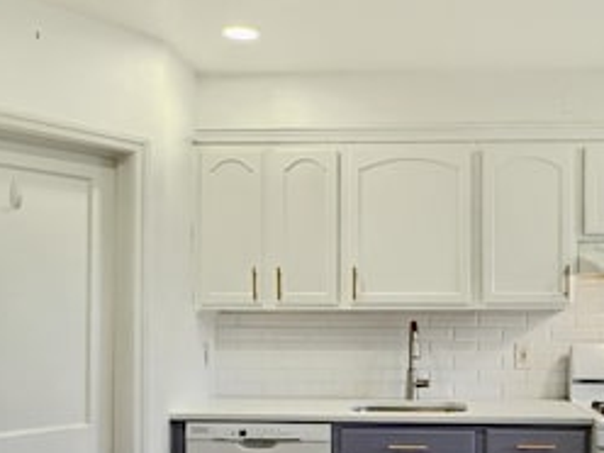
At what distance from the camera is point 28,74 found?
8.96 ft

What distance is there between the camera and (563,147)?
3.15m

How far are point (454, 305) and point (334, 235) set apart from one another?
2.10 ft

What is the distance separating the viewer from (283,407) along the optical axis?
122 inches

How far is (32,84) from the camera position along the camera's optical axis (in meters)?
2.74

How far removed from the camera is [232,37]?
9.92 feet

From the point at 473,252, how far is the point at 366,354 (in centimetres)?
76

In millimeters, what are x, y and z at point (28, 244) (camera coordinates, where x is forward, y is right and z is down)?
(2786, -976, 85)

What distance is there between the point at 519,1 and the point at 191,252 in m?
1.79

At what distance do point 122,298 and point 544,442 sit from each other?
5.98ft

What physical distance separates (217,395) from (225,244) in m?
0.78

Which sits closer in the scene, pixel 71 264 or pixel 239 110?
pixel 71 264

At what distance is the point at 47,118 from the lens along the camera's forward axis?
275cm

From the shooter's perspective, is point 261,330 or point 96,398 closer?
point 96,398

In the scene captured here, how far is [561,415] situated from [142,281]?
181cm

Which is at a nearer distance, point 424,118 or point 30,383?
point 30,383

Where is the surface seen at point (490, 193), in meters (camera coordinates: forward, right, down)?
(3.16, 0.87, -0.15)

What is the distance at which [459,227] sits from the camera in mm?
3187

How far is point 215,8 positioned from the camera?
275 cm

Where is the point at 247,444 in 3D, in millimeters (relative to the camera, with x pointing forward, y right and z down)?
(2973, -221, 931)

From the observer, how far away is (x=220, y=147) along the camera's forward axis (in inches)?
135
